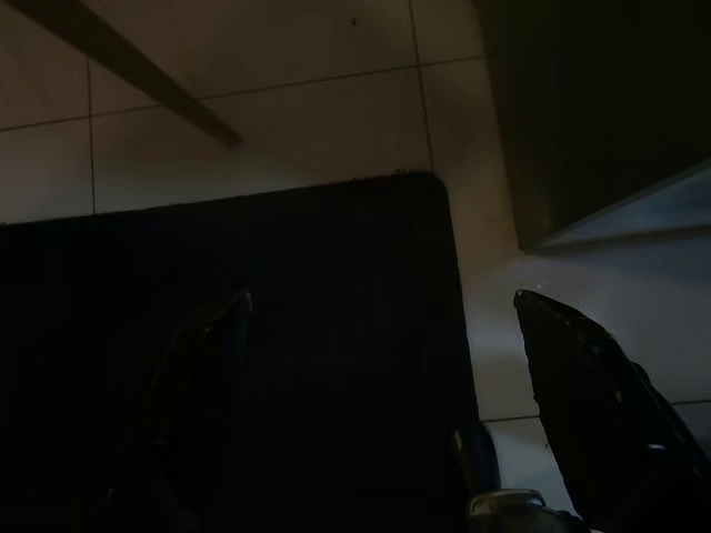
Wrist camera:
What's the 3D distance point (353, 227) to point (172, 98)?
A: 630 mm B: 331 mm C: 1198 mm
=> B: 331 mm
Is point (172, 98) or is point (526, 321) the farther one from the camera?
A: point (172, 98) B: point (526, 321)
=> A: point (172, 98)
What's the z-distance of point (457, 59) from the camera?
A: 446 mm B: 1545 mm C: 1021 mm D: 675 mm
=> D: 675 mm
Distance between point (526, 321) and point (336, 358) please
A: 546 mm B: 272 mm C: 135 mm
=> A: 546 mm
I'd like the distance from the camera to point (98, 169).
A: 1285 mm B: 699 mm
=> B: 699 mm
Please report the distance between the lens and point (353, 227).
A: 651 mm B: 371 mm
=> A: 651 mm
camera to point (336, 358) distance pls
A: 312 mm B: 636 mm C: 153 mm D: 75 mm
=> B: 636 mm
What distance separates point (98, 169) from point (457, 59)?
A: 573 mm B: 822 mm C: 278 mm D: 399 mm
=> A: 573 mm
